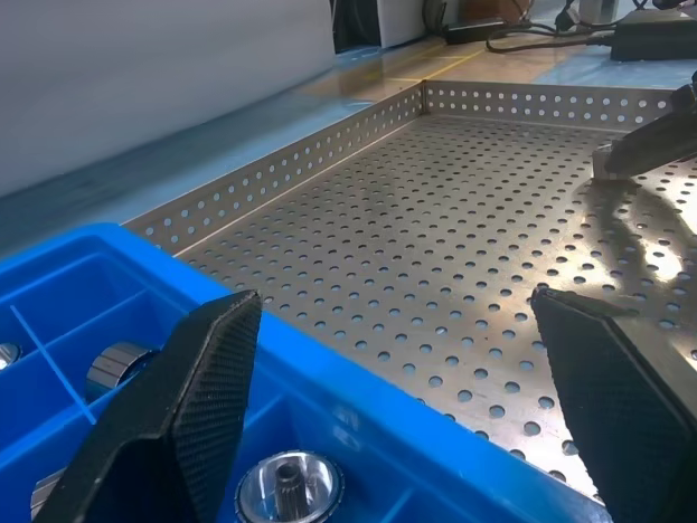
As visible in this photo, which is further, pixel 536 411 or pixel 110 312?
pixel 110 312

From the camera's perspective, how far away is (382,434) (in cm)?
12.8

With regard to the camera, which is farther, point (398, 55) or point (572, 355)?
point (398, 55)

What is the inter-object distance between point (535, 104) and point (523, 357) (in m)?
0.353

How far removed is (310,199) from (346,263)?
0.109 meters

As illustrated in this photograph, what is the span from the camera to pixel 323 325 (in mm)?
247

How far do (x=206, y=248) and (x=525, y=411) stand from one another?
0.820 ft

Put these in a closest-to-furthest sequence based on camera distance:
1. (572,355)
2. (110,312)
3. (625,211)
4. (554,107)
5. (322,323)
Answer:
(572,355) < (110,312) < (322,323) < (625,211) < (554,107)

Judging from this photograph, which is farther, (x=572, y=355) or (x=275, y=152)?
(x=275, y=152)

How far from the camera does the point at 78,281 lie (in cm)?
24.5

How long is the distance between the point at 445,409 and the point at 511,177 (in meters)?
0.241

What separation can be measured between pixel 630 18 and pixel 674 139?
0.487m

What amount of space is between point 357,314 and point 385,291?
0.086ft

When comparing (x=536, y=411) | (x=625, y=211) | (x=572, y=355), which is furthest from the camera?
(x=625, y=211)

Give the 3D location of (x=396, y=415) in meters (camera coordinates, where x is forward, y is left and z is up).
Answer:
(0.129, -0.014, -0.045)

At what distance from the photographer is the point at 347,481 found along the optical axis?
0.154 meters

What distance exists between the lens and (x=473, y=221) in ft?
1.030

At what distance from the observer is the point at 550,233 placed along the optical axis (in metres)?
0.289

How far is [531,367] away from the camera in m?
0.201

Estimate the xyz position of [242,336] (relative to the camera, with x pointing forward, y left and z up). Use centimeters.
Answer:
(8.9, 2.2, -1.5)

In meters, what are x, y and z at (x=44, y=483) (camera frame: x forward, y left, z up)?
(0.155, 0.109, -0.080)

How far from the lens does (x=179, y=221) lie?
0.330 meters

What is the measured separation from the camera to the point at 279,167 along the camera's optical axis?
38.9 centimetres
